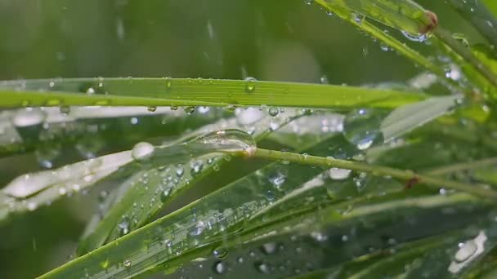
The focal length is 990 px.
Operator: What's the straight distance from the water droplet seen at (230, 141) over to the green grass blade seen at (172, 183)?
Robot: around 0.5 in
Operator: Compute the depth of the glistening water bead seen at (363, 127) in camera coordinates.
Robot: around 5.8 in
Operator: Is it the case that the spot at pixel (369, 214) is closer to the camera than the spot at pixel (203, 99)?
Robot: nope
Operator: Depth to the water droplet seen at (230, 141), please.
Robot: around 5.2 in
